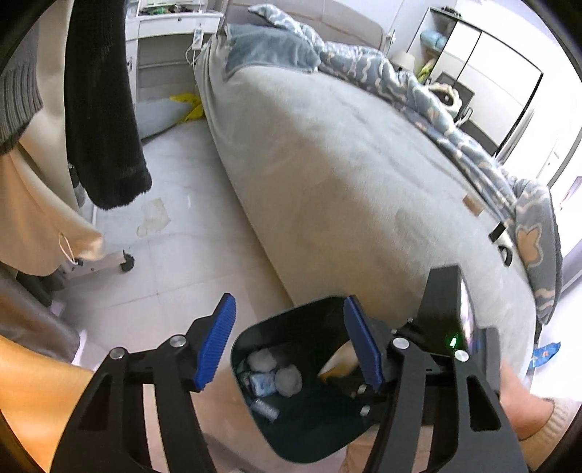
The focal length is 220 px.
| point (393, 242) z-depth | 11.0 in. |
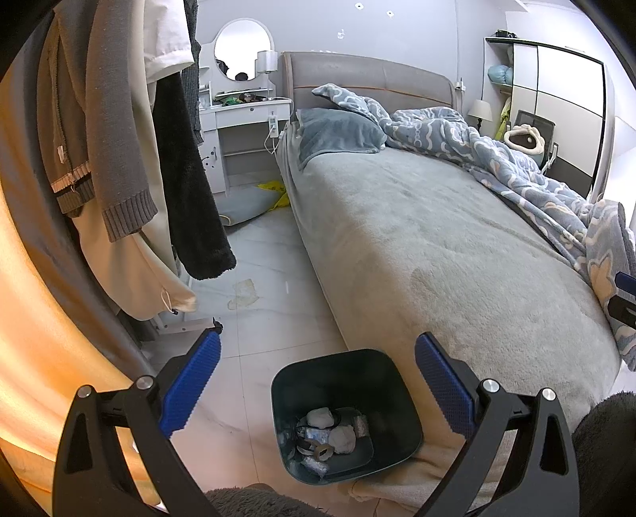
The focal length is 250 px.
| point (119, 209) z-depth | 9.0 in. |
